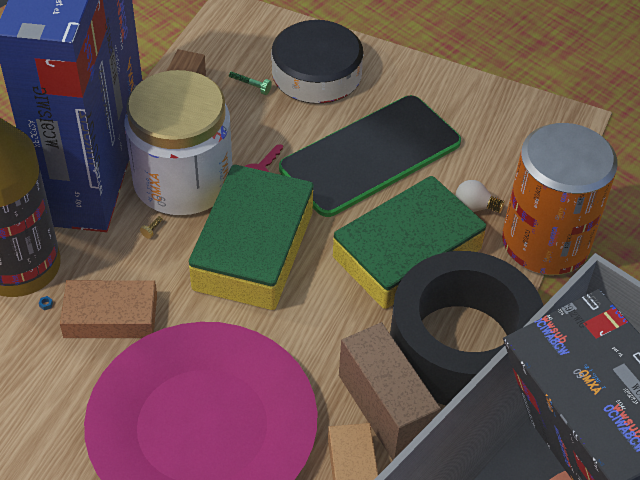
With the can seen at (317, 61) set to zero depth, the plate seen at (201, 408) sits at -197 millimetres.
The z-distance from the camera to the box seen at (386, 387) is 831 millimetres.
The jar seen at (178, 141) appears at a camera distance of 921 millimetres.
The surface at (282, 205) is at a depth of 952 millimetres.
